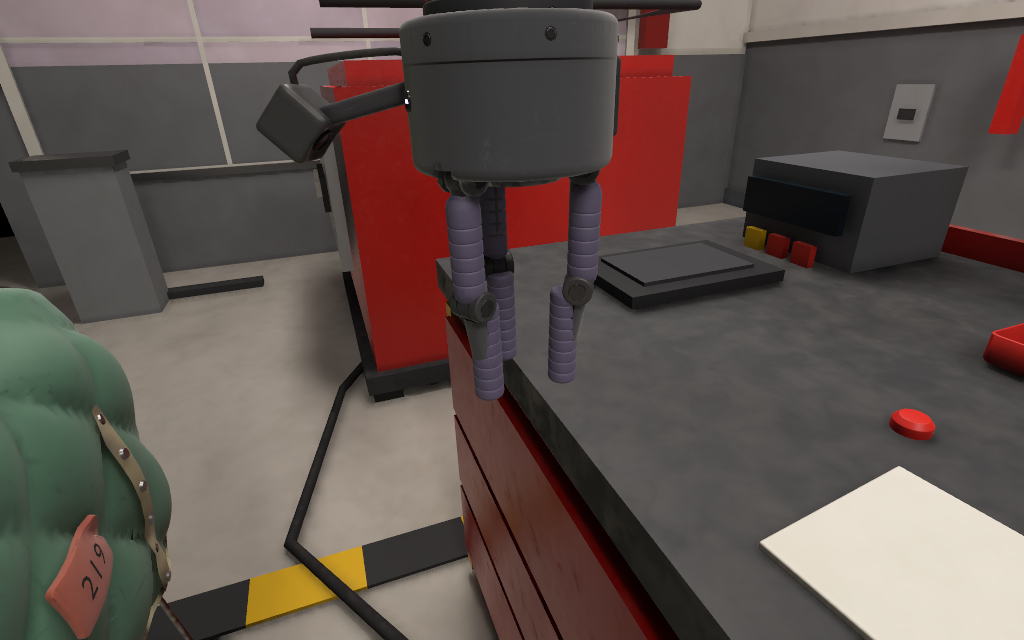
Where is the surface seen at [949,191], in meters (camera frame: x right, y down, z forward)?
(0.777, -0.228, 0.925)

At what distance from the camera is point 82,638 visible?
11.69 inches

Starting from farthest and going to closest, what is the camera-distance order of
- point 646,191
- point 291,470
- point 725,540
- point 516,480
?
1. point 646,191
2. point 291,470
3. point 516,480
4. point 725,540

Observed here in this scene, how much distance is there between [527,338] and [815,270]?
58.6 centimetres

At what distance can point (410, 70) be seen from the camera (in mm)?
187

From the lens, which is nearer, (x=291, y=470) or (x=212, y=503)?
(x=212, y=503)

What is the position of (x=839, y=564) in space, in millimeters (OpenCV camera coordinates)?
(237, 177, 377)

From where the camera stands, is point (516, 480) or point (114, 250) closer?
point (516, 480)

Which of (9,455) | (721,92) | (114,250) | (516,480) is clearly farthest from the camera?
(721,92)

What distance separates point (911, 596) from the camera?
13.90 inches

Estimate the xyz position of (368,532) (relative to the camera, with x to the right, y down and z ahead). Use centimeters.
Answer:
(-42.7, 63.2, 154.8)

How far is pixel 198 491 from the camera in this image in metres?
1.724

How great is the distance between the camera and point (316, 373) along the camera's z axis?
94.63 inches

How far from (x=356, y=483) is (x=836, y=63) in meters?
4.479

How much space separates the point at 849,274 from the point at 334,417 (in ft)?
5.769

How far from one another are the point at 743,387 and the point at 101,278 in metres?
3.486

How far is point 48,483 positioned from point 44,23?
412.5 cm

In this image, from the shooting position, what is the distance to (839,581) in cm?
36.5

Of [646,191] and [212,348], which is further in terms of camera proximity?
[212,348]

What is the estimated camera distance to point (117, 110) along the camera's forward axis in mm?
3319

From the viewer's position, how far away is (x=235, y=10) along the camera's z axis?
3.335m

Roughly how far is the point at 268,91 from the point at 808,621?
4.114 meters

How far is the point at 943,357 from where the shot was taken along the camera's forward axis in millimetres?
656
